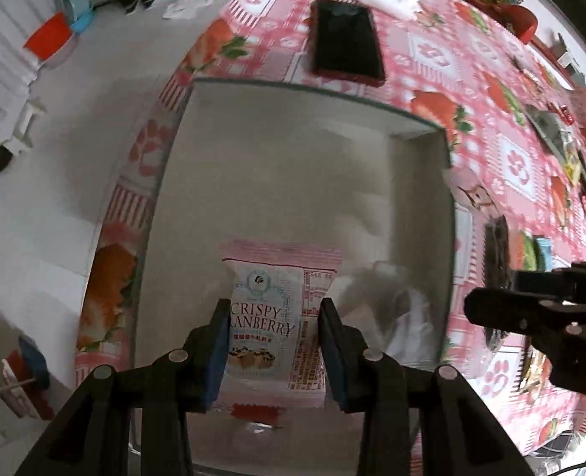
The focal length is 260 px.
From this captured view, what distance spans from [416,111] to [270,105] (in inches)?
5.61

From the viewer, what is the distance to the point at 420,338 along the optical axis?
14.9 centimetres

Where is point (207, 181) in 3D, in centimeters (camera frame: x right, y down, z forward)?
(-6.1, -4.1, 17.9)

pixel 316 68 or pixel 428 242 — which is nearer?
pixel 428 242

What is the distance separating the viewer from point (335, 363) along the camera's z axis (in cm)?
8.0

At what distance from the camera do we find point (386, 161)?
19.6 cm

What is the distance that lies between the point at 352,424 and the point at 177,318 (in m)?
0.153

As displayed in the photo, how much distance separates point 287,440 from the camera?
151mm

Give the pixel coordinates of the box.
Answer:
[237, 155]

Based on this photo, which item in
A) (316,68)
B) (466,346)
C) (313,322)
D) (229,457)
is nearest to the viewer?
(313,322)

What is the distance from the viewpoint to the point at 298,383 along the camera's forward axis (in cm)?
9.9

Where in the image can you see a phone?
(345,45)

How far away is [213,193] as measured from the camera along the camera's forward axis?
179 millimetres

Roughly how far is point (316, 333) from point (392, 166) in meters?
0.152

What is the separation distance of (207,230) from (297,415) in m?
0.148

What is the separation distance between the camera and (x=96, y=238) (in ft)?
0.442

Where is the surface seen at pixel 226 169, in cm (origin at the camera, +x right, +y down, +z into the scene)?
(-4.8, -5.0, 18.2)

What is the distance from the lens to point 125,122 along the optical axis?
14.5 centimetres

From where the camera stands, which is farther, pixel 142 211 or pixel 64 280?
pixel 142 211
